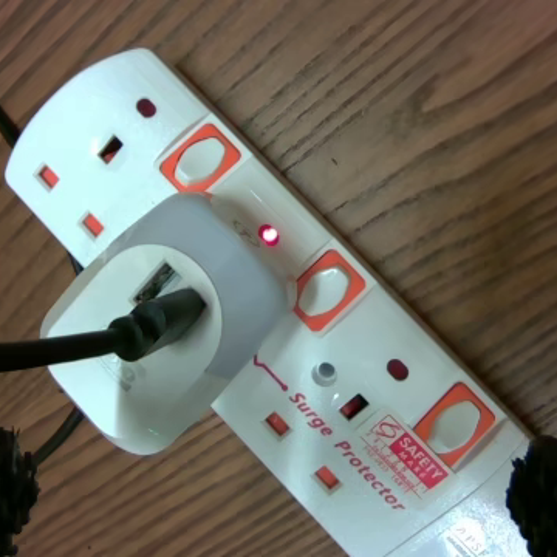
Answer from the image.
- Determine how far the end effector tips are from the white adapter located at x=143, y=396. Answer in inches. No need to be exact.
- The gap is 2 inches.
